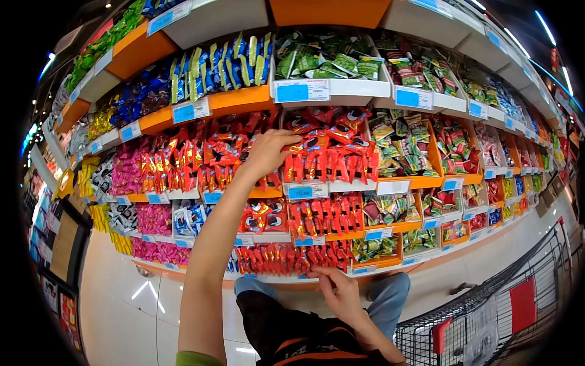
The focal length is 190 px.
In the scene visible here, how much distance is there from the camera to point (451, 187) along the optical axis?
432 millimetres

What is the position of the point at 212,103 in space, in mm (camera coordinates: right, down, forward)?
(-175, -146, 294)

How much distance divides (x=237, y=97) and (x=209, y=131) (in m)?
0.21

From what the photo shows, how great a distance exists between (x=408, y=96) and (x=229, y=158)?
404 mm

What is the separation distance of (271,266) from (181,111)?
0.57m

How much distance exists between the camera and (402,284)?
569 mm

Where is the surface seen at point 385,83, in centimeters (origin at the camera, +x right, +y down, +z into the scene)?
(14.3, -17.7, 28.2)

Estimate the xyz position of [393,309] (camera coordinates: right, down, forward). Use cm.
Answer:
(30.4, 44.3, 48.9)

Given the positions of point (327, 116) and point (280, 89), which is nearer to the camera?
point (280, 89)

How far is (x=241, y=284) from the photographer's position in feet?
1.98

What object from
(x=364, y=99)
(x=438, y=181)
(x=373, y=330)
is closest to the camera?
(x=373, y=330)

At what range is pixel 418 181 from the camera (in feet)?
1.36

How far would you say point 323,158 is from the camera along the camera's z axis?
390 millimetres

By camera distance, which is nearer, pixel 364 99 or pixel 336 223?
pixel 364 99

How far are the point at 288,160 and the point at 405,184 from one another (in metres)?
0.29

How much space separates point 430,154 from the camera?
462 millimetres

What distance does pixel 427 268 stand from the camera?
0.91 m

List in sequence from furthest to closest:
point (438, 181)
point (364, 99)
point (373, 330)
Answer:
point (438, 181), point (364, 99), point (373, 330)

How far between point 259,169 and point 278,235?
0.884ft

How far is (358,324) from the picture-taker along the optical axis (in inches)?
10.26

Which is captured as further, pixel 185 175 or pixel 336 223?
pixel 336 223

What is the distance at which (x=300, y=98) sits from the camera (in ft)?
0.97

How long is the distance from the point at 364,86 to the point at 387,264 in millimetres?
677
